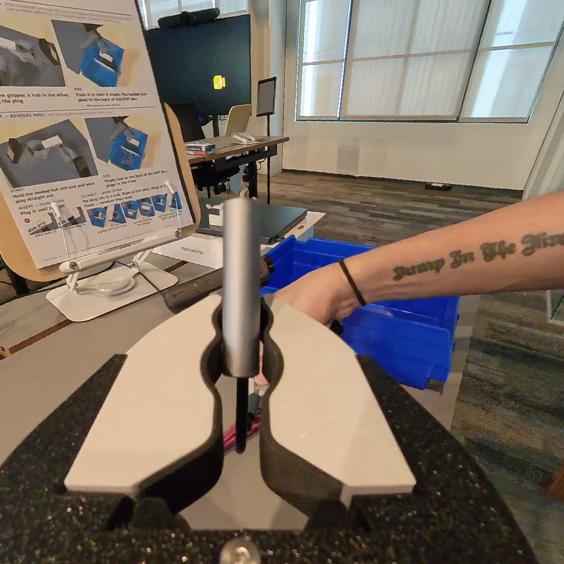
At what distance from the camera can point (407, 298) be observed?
0.366 m

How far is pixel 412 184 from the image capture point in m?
5.252

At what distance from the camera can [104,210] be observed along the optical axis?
0.536m

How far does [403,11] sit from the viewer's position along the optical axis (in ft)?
15.414

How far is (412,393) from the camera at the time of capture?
0.442 metres

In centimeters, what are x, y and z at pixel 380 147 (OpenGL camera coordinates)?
(132.9, 183.4, -528.3)

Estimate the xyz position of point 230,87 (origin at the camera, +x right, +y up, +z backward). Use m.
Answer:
(-0.690, 2.365, -4.533)

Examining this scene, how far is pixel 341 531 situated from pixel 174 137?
0.677 m

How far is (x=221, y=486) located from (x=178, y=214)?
0.478m

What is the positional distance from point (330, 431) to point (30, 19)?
64.2cm

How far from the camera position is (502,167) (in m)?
4.704

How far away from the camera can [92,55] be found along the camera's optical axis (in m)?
0.520

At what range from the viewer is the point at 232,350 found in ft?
0.337

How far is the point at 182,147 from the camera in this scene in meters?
0.639

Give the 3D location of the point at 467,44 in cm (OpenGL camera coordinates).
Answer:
(204.9, 263.3, -452.8)

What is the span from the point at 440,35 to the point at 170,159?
203.20 inches

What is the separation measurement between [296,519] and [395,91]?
559.4 centimetres
